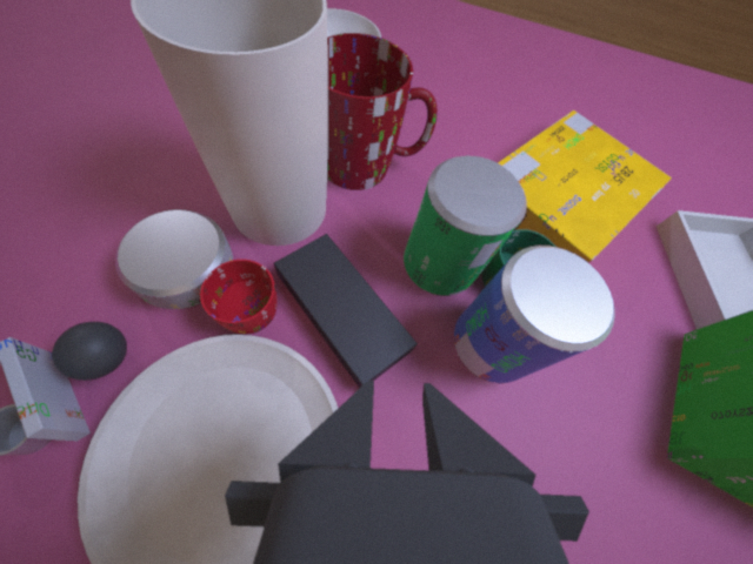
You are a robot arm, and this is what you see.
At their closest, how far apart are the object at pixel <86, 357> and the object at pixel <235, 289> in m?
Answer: approx. 0.063m
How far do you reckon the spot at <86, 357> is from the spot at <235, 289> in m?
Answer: approx. 0.111m
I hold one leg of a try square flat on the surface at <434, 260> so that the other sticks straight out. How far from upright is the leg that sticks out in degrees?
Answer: approx. 90°
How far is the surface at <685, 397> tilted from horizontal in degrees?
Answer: approx. 90°
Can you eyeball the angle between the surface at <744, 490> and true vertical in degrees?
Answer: approx. 0°
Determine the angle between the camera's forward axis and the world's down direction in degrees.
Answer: approx. 27°
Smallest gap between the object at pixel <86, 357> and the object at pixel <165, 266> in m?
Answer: approx. 0.029m
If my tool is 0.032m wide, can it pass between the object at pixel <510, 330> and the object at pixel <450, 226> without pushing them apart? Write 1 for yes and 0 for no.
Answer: 0
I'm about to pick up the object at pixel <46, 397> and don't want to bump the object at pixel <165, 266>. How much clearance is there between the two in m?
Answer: approx. 0.070m
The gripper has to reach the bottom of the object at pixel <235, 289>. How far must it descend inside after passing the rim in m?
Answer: approx. 0.031m
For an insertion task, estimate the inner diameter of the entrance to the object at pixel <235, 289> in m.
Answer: approx. 0.053m
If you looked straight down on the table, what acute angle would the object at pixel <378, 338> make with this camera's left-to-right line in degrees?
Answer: approx. 52°
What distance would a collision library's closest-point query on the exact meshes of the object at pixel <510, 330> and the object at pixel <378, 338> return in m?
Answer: approx. 0.038m
